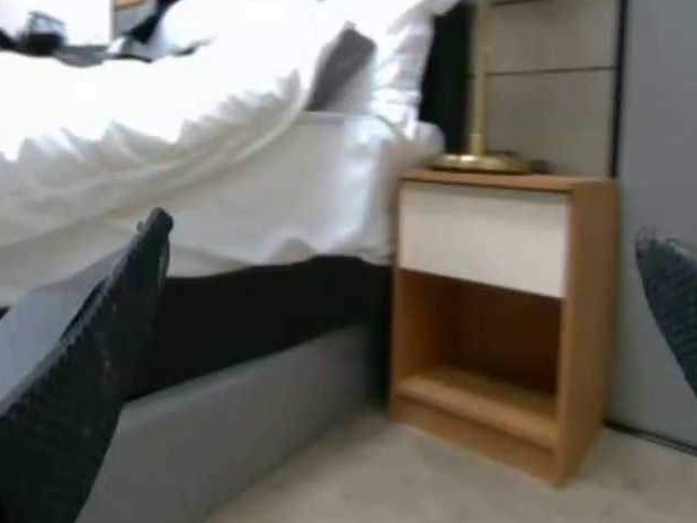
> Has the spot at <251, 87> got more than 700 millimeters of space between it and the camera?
yes
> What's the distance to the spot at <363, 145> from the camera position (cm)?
about 109 centimeters
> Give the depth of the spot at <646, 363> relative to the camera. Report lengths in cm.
about 115 centimeters
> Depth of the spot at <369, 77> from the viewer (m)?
about 1.21 meters
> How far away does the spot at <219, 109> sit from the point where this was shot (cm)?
about 79 centimeters
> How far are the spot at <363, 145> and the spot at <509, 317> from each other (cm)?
about 50 centimeters
